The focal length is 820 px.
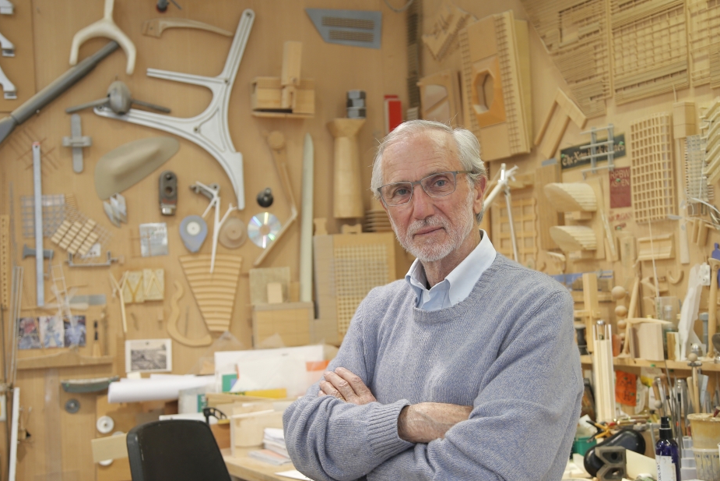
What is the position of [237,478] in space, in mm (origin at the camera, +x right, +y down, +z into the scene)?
(-575, 1110, 3806)

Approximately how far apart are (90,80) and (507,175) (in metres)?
2.48

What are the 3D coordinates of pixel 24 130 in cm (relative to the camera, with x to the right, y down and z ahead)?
(-181, -59, 438)

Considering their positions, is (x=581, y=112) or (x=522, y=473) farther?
(x=581, y=112)

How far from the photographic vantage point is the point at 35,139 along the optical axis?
439 cm

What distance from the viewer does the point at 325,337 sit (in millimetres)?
4576

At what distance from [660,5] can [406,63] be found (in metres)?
1.91

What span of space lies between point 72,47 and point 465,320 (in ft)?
11.3

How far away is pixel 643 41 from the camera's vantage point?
3358mm

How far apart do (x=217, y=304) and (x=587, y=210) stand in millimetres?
2080

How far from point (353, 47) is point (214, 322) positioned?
5.97 ft

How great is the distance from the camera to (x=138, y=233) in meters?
4.49

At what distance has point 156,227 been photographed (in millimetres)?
4511

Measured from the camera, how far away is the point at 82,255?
4.38 metres

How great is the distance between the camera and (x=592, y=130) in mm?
3616

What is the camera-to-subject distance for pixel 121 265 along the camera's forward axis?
14.6 feet

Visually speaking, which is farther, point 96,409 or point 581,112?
point 96,409

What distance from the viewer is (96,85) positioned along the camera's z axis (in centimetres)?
450

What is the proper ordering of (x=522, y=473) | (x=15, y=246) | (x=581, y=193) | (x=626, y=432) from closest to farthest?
1. (x=522, y=473)
2. (x=626, y=432)
3. (x=581, y=193)
4. (x=15, y=246)

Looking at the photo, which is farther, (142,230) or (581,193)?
(142,230)

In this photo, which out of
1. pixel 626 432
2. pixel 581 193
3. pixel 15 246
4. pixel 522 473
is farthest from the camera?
pixel 15 246

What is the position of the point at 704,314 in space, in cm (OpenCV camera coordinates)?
(126, 27, 302)

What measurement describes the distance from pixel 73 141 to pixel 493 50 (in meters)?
2.26
